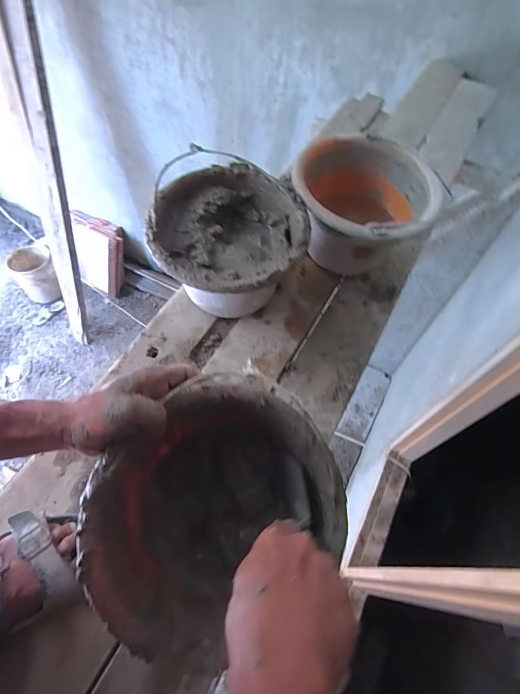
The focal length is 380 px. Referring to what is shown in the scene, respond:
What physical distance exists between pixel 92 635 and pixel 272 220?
63.7cm

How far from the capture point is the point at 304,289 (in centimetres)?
72.9

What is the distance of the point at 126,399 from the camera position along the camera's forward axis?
337mm

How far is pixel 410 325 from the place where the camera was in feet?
7.793

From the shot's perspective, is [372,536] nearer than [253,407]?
No

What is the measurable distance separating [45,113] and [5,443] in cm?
230.9

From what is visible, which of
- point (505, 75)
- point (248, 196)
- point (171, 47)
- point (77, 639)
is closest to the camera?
point (77, 639)

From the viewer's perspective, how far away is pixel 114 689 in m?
0.430

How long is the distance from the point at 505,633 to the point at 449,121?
2.593 m

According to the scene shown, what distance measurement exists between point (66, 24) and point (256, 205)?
2195 mm

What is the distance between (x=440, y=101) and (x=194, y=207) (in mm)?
1054

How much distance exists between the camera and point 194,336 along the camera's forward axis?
66.4 centimetres

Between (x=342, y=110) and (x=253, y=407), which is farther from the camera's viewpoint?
(x=342, y=110)

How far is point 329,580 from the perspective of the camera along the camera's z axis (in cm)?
25.4

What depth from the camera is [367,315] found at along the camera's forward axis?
28.33 inches

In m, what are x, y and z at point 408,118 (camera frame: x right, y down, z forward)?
(0.484, -0.745, 1.230)

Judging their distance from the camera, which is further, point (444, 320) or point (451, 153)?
point (444, 320)

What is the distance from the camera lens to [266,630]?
0.217 metres

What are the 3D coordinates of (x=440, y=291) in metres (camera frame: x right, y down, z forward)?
(1.029, -0.316, 2.145)

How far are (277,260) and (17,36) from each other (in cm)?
221.0

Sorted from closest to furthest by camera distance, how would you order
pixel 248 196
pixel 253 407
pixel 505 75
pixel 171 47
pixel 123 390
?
pixel 123 390
pixel 253 407
pixel 248 196
pixel 505 75
pixel 171 47

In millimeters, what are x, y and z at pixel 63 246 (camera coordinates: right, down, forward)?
(-1279, -655, 2448)

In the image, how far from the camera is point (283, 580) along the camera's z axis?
0.806ft
